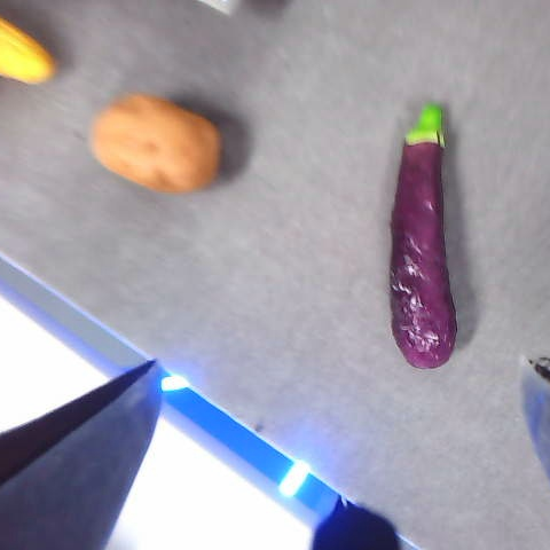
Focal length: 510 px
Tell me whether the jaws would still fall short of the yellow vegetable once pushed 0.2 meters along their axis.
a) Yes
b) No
a
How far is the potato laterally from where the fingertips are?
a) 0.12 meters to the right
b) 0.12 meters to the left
b
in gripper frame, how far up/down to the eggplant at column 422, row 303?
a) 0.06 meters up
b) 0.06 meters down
b
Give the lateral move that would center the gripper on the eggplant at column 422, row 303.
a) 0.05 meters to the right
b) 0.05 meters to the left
a
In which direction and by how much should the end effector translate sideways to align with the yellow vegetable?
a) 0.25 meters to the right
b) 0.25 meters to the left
b
